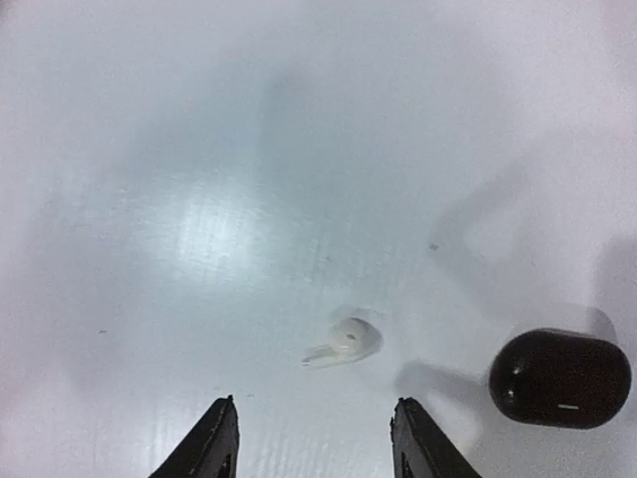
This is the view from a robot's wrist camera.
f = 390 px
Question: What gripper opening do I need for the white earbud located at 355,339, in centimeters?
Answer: About 1.7 centimeters.

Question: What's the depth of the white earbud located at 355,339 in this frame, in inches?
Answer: 6.6 inches or so.

